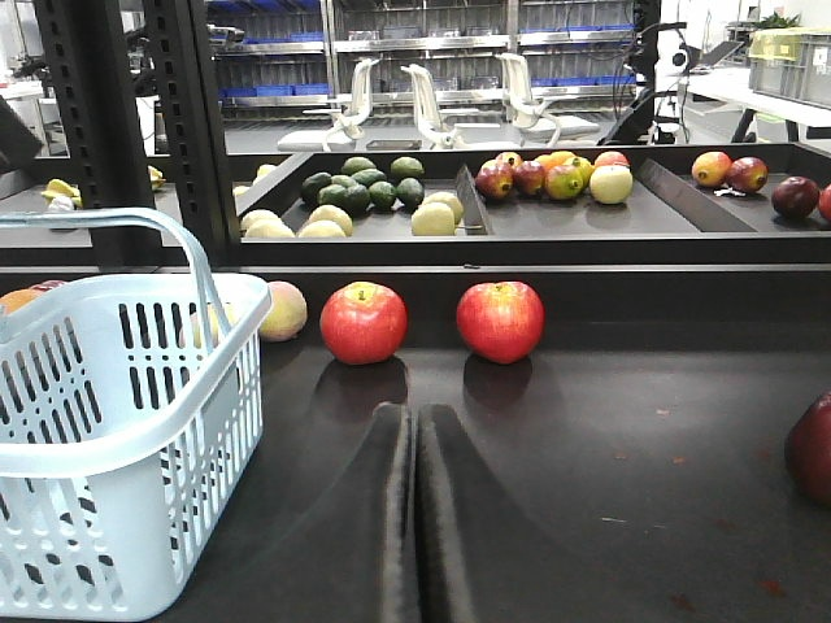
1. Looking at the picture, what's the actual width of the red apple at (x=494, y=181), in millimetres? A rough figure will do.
76 millimetres
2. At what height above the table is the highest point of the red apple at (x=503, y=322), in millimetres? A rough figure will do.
78 millimetres
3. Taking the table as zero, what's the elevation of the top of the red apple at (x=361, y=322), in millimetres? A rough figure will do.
79 millimetres
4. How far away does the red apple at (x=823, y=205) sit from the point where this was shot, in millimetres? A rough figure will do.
1113 millimetres
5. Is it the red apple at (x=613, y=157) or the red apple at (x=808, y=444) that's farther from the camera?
the red apple at (x=613, y=157)
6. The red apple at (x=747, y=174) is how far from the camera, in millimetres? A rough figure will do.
1317 millimetres
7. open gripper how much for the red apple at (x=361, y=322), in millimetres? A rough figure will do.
97 millimetres
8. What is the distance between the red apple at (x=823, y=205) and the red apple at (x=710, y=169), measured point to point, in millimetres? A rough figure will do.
288 millimetres
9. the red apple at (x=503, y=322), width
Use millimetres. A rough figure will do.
94 millimetres
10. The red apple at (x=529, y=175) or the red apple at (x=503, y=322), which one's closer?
the red apple at (x=503, y=322)
